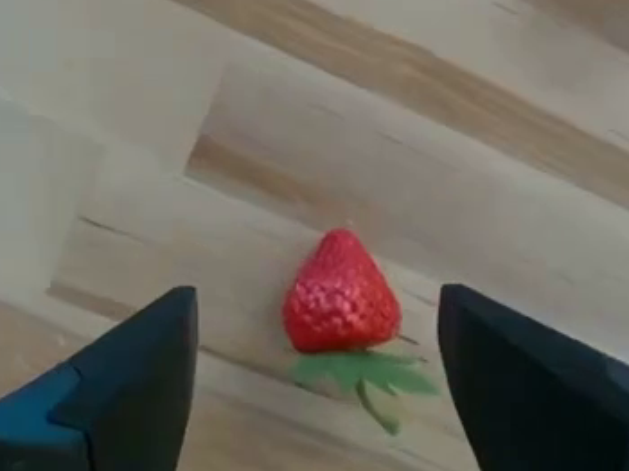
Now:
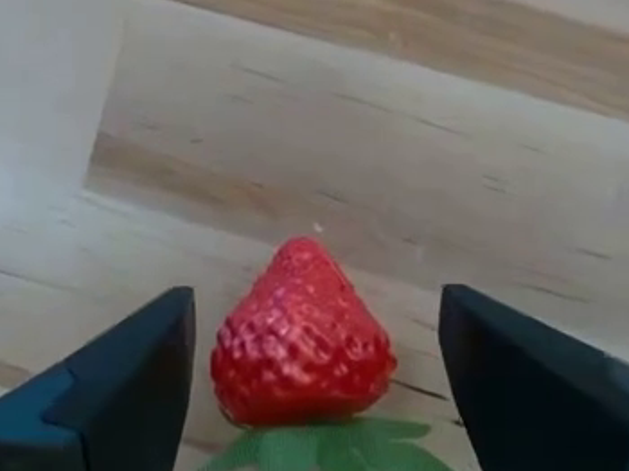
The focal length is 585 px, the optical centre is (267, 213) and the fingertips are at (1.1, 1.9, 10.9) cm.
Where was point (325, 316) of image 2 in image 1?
[370, 285]
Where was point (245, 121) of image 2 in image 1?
[306, 140]
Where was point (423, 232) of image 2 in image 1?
[421, 233]
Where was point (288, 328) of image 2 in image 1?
[350, 291]
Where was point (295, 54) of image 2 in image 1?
[347, 97]
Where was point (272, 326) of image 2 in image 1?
[338, 288]
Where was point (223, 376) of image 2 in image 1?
[299, 319]
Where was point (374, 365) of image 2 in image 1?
[394, 321]
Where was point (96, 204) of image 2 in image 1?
[190, 186]
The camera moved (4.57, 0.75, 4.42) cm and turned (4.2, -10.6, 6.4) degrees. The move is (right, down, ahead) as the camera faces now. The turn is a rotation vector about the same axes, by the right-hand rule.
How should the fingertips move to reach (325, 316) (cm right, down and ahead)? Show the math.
Match in image 1: (370, 285)
Lens distortion: small
Corrected for the turn = (370, 285) rotated by (-4.2, 10.6, -6.4) degrees = (499, 315)
Disparity in x = 499 − 325 = 174 px
Pixels from centre = 499 − 267 = 232 px
Depth = (focal length × move right − pixels from centre × move ahead) ÷ disparity = (585 × 4.57 − 232 × 4.42) ÷ 174 = (2673.45 − 1025.44) ÷ 174 = 1648.01 ÷ 174 = 9.5 cm
Right of the camera = (x − centre x) × depth ÷ focal length = (325 − 267) × 9.5 ÷ 585 = 0.9 cm
Down from the camera = (y − centre y) × depth ÷ focal length = (316 − 213) × 9.5 ÷ 585 = 1.7 cm
Offset = (right, down, depth) − fingertips = (0.9, 1.7, 9.5) − (1.1, 1.9, 10.9) = (-0.2, -0.2, -1.4) cm
Between the fingers? yes
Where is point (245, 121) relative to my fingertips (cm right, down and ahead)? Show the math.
Match in image 1: (306, 140)
Lens distortion: small
Corrected for the turn = (306, 140) rotated by (-4.2, 10.6, -6.4) degrees = (410, 172)
Disparity in x = 410 − 245 = 165 px
Pixels from centre = 410 − 267 = 143 px
Depth = (focal length × move right − pixels from centre × move ahead) ÷ disparity = (585 × 4.57 − 143 × 4.42) ÷ 165 = (2673.45 − 632.06) ÷ 165 = 2041.39 ÷ 165 = 12.4 cm
Right of the camera = (x − centre x) × depth ÷ focal length = (245 − 267) × 12.4 ÷ 585 = -0.5 cm
Down from the camera = (y − centre y) × depth ÷ focal length = (121 − 213) × 12.4 ÷ 585 = -2.0 cm
Offset = (right, down, depth) − fingertips = (-0.5, -2.0, 12.4) − (1.1, 1.9, 10.9) = (-1.6, -3.9, 1.5) cm
Between the fingers? no
